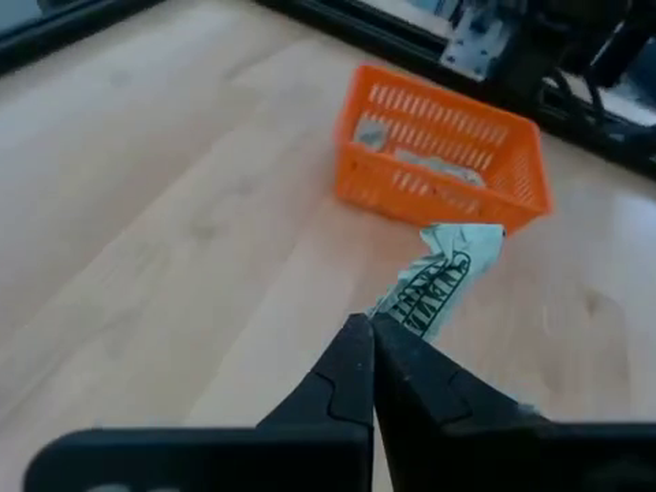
Work out how far pixel (6, 237) is from the camera's viewpoint. Reply in plain English.
=> Around 24.1 centimetres.
Give the depth of pixel (511, 168) relative to the camera. Reply in plain English.
=> 34.9 centimetres.
distance camera pixel (7, 421)
Reply in plain English.
=> The depth is 18.7 centimetres.
depth from camera for pixel (63, 258)
Reply in plain English.
=> Maybe 24.2 centimetres.
